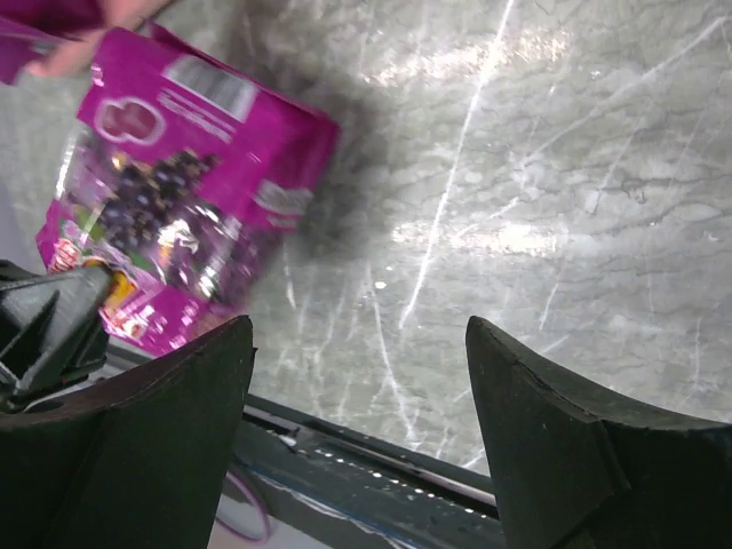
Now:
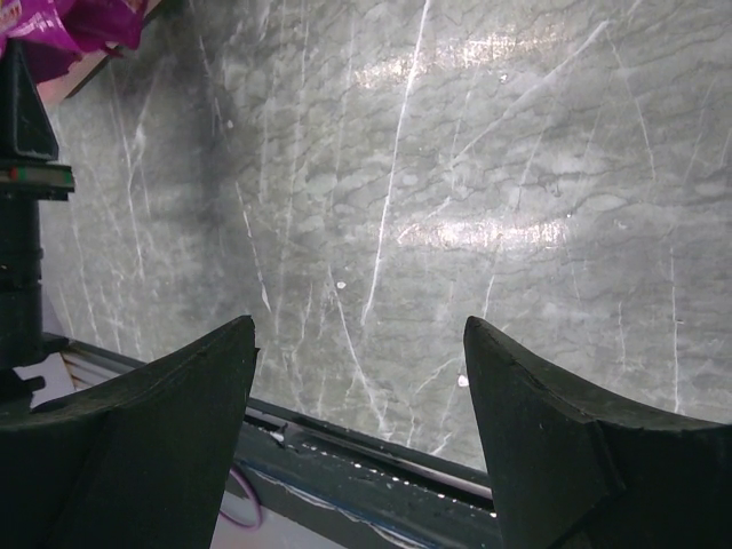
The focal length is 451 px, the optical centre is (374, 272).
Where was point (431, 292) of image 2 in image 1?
[484, 297]
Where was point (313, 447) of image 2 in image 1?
[328, 454]
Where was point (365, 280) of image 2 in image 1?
[409, 281]
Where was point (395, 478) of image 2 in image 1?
[418, 490]
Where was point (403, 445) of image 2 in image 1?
[430, 456]
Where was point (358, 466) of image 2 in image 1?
[377, 475]
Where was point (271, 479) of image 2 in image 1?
[277, 485]
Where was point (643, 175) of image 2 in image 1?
out of view
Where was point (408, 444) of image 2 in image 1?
[438, 455]
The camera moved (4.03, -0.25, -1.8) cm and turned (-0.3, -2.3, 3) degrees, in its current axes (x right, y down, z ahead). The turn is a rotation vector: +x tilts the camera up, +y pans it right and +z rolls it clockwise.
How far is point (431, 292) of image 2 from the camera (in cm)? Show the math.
In image 1: (484, 297)
Lens distortion: small
With the camera's turn undone = (484, 297) rotated by (0.3, 2.3, -3) degrees = (504, 289)
Parallax in x = 504 − 431 = 73 px
Pixels from centre = 504 − 374 = 130 px
Depth = (focal length × move right − pixels from centre × move ahead) ÷ parallax = (451 × 4.03 − 130 × (-1.8)) ÷ 73 = (1817.53 − (-234)) ÷ 73 = 2051.53 ÷ 73 = 28.1 cm
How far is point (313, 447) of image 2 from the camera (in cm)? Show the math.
In image 1: (328, 454)
Lens distortion: small
With the camera's turn undone = (328, 454) rotated by (0.3, 2.3, -3) degrees = (356, 452)
Parallax in x = 356 − 313 = 43 px
Pixels from centre = 356 − 374 = -18 px
Depth = (focal length × move right − pixels from centre × move ahead) ÷ parallax = (451 × 4.03 − (-18) × (-1.8)) ÷ 43 = (1817.53 − 32.4) ÷ 43 = 1785.13 ÷ 43 = 41.5 cm
